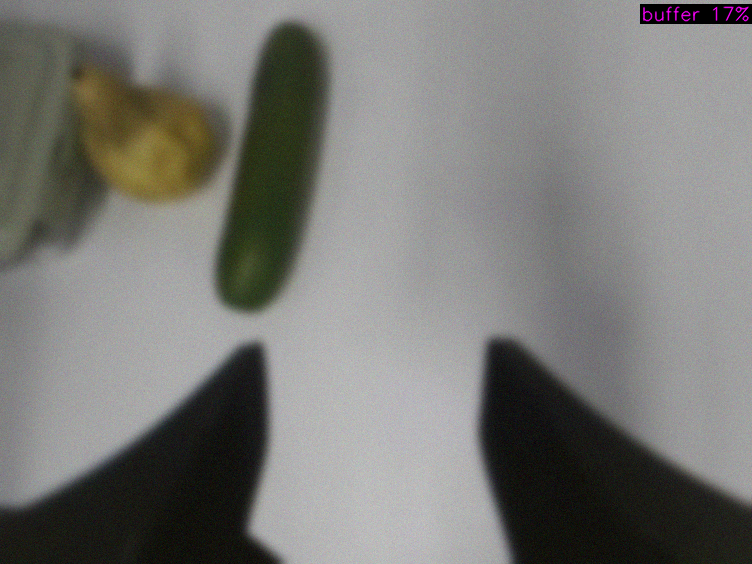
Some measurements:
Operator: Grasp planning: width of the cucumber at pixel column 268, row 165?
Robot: 40 mm
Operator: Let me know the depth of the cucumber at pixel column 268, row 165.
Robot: 327 mm
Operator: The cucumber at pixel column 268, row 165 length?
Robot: 177 mm
